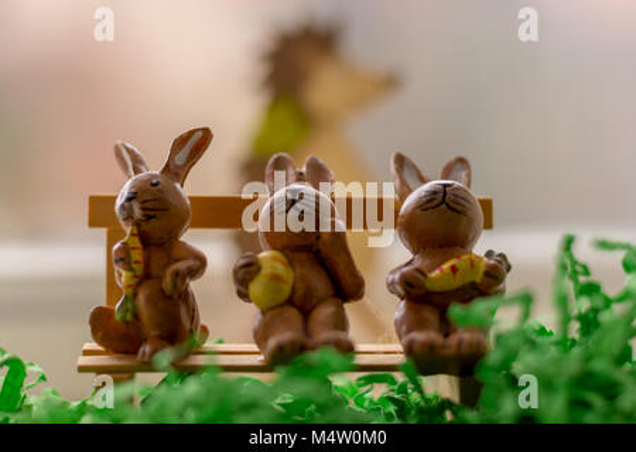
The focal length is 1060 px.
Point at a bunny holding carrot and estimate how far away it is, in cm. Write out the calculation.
Pixel: (153, 256)
Endpoints: (144, 360), (181, 134)
Size in pixels = sqrt((181 - 144)^2 + (360 - 134)^2) = 229 px
Physical size ≈ 4.8 cm
Distance from the camera = focal length * physical size / size in pixels = 1060 * 4.8 / 229 = 22.2 cm
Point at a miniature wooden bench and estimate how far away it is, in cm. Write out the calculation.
Pixel: (231, 351)
Endpoints: (106, 294), (491, 226)
Size in pixels = sqrt((491 - 106)^2 + (294 - 226)^2) = 391 px
Physical size ≈ 8.2 cm
Distance from the camera = focal length * physical size / size in pixels = 1060 * 8.2 / 391 = 22.2 cm
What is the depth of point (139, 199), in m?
0.22
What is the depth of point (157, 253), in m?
0.23
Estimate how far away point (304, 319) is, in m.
0.21
